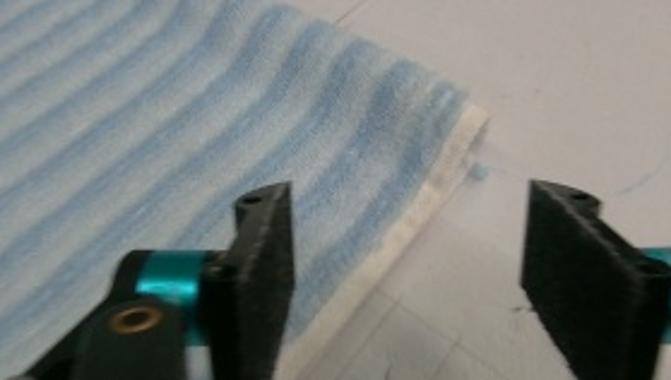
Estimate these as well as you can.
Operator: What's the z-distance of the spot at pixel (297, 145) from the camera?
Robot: 18.1 centimeters
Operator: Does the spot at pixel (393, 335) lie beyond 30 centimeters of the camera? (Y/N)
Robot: N
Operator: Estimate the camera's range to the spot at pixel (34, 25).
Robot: 22.4 centimeters
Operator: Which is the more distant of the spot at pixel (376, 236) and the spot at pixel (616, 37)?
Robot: The spot at pixel (616, 37)
